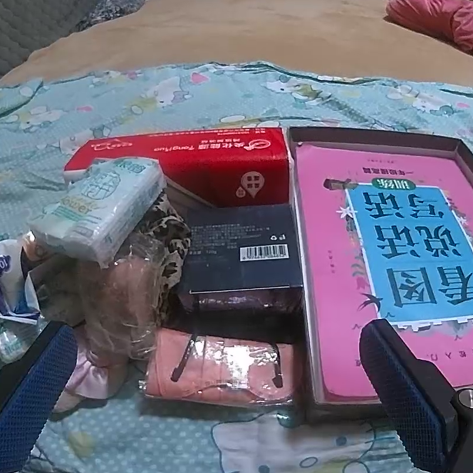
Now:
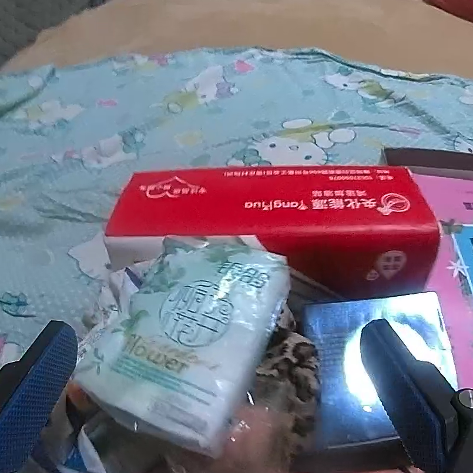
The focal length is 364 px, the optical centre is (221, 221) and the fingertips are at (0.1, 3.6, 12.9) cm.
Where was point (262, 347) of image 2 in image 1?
[138, 208]
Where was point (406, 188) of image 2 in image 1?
[272, 136]
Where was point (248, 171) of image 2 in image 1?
[163, 134]
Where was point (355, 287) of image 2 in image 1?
[228, 201]
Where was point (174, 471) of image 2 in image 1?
[84, 304]
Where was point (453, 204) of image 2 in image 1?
[352, 169]
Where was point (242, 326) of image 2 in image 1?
[123, 189]
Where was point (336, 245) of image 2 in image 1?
[209, 168]
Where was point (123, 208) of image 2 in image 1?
[78, 156]
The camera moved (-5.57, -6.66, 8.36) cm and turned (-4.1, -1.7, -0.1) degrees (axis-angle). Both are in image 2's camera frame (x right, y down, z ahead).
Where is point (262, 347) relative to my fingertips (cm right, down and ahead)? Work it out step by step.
Match in image 1: (138, 208)
Lens distortion: small
Without the rotation = (138, 208) rotated by (4.1, 1.7, 0.1) degrees = (149, 182)
Shift in y = 182 - 347 = -165 px
Pixels from centre = 182 - 221 = -39 px
Depth = (focal length × move down - pixels from centre × move ahead) / shift = (364 × (-6.66) - (-39) × 8.36) / (-165) = (-2424.24 - (-326.04)) / (-165) = -2098.2 / (-165) = 12.7 cm
Right of the camera ≈ 1.5 cm
Down from the camera ≈ 4.6 cm
From the fingertips = (right, down, depth) - fingertips = (1.5, 4.6, 12.7) - (0.1, 3.6, 12.9) = (1.4, 1.0, -0.2) cm
Is that point where the fingertips would close? yes
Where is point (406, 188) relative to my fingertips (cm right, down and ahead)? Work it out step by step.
Match in image 1: (272, 136)
Lens distortion: too large to triangulate
Depth ≈ 18.6 cm
Right of the camera ≈ 10.5 cm
Down from the camera ≈ -1.9 cm
From the fingertips = (right, down, depth) - fingertips = (10.5, -1.9, 18.6) - (0.1, 3.6, 12.9) = (10.4, -5.5, 5.7) cm
Is that point where the fingertips would close? no
